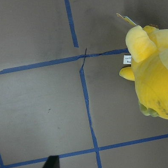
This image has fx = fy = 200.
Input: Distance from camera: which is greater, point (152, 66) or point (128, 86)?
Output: Probably point (128, 86).
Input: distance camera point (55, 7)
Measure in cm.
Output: About 44.1 cm from the camera.
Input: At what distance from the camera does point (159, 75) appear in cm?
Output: Looks like 25.9 cm.
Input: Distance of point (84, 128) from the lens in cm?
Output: Somewhere near 49.6 cm.
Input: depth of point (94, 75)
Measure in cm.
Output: Maybe 46.8 cm.
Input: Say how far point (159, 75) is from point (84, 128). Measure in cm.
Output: They're about 28.4 cm apart.
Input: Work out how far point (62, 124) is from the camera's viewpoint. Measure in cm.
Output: I'd say 49.5 cm.
